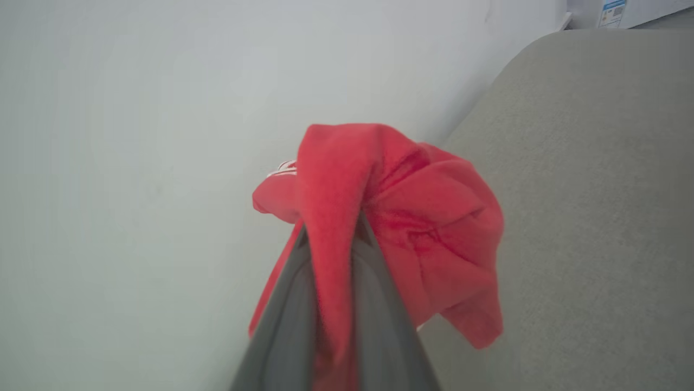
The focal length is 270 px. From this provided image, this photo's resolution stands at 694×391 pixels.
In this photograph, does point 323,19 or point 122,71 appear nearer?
point 122,71

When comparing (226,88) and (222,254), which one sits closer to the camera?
(226,88)

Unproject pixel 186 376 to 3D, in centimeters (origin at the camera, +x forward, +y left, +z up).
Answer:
(51.2, 31.2, -37.4)

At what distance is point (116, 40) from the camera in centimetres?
25.9

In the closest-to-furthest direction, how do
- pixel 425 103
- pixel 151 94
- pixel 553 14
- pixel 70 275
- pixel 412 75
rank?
pixel 151 94 < pixel 70 275 < pixel 412 75 < pixel 425 103 < pixel 553 14

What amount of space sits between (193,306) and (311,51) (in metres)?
0.45

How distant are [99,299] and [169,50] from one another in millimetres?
352

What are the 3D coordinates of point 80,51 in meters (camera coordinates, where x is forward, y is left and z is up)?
(0.248, 0.260, 0.135)

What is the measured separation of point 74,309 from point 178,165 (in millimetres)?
252

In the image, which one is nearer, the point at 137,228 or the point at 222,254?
the point at 137,228

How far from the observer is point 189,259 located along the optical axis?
40.8 cm

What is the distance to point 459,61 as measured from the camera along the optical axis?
52.9cm

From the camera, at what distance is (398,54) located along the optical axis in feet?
1.46

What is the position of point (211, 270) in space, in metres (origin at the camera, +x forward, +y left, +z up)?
(0.437, 0.219, -0.136)

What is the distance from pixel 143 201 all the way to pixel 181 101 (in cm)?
13.9

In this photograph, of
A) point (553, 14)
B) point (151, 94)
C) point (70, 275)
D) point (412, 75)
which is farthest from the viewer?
point (553, 14)

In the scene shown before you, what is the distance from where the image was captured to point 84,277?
337 mm

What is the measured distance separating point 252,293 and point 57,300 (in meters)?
0.28

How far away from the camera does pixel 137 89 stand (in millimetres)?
286

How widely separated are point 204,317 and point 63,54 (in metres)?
0.43

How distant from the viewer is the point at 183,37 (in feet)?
0.94

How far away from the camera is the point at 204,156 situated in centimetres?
35.5

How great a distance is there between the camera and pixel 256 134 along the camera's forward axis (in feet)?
1.24
